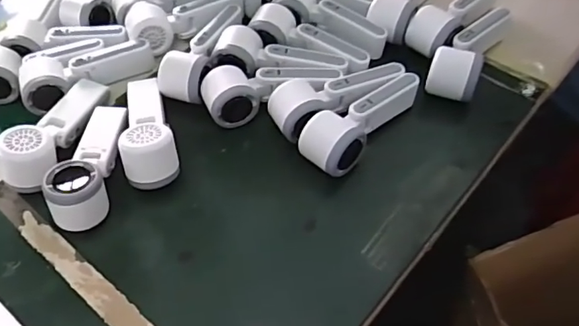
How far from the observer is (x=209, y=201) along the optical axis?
56.6 cm

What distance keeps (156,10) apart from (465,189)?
45.5 centimetres

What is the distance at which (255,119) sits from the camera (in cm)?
61.2

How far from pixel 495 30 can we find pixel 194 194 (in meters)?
0.433

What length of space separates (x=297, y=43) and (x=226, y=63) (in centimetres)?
9.9

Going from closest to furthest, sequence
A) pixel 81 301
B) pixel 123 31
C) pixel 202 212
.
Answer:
pixel 81 301, pixel 202 212, pixel 123 31

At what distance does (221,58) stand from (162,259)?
261 mm

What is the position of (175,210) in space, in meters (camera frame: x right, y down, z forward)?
(-0.127, 0.053, 0.563)

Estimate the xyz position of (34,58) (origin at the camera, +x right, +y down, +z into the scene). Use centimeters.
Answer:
(-32.6, -13.3, 63.7)

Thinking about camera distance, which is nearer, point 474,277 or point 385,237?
point 385,237

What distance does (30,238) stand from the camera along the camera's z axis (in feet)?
1.723

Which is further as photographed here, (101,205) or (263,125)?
(263,125)

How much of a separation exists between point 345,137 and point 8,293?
1.217 ft

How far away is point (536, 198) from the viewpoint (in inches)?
48.89

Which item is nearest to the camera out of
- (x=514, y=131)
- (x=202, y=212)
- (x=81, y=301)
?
(x=81, y=301)

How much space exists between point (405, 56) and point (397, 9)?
0.062 meters

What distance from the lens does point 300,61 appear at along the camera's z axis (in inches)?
24.99

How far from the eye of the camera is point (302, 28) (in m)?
0.666

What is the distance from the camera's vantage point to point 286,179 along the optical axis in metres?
0.576

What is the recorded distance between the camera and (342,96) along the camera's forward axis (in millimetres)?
611

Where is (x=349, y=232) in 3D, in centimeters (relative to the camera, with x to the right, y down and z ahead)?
(6.0, 7.1, 53.8)

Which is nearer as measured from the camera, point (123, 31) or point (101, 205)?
point (101, 205)

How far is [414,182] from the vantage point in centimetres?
57.5
